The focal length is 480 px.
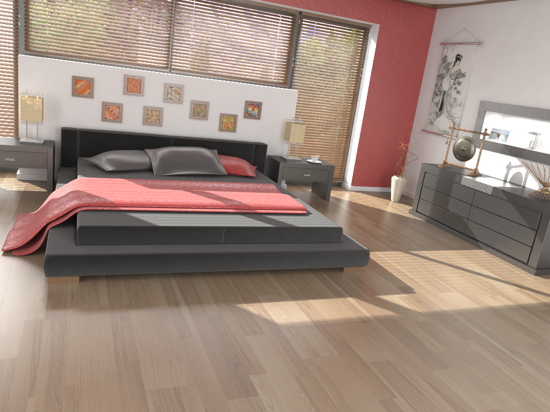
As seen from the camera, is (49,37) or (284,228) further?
(49,37)

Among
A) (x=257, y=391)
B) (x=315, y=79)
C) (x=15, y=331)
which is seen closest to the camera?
(x=257, y=391)

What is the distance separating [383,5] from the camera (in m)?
5.76

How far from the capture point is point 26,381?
1.95 metres

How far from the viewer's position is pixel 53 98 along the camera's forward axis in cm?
466

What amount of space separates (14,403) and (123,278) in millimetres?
1179

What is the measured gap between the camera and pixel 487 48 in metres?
5.28

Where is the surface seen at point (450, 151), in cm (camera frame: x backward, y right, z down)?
(-577, 213, -67)

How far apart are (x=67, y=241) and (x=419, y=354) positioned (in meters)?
2.16

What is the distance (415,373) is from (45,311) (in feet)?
6.27

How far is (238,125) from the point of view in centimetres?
543

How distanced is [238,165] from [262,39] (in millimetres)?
1684

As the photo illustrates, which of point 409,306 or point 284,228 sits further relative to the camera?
point 284,228

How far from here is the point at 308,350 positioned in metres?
2.45

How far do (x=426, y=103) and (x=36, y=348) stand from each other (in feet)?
17.8

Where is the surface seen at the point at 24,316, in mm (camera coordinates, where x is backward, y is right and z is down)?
(-2399, -1259, 559)

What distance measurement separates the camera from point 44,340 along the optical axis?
2225mm

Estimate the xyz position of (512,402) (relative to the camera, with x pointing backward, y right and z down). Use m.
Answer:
(-2.25, 1.12, 0.93)

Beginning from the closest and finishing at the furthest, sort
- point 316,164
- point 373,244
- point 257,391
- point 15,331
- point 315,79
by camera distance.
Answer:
point 257,391 < point 15,331 < point 373,244 < point 316,164 < point 315,79

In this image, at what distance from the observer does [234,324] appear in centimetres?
260

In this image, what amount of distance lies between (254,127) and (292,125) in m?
0.46

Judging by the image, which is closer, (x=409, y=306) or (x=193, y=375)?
(x=193, y=375)

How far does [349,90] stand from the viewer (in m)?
6.19
